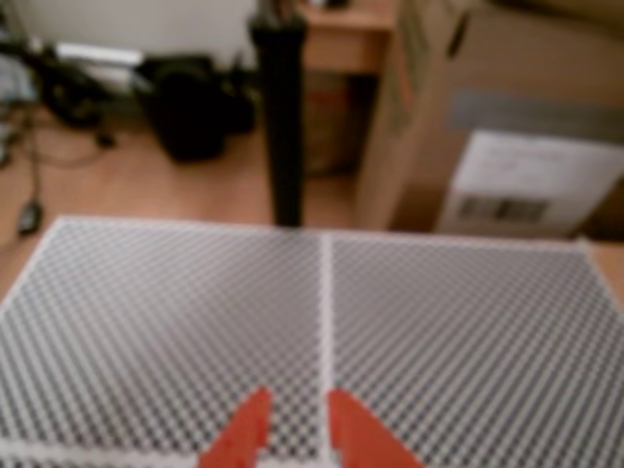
Q1. What distance separates the spot at (327,59) from the camera? Use centimetres.
A1. 97 cm.

Q2. Which sits closer to the camera, the spot at (489,20) or the spot at (116,143), in this frame?
A2. The spot at (489,20).

Q3. Give me the depth of the spot at (51,154). Use centimetres.
A3. 129 cm.

Q4. depth of the spot at (95,82)
Use centimetres.
A4. 140 cm.

Q5. Has the spot at (189,167) got more than 200 cm of space between it and the camera? True or false?
A5. False.

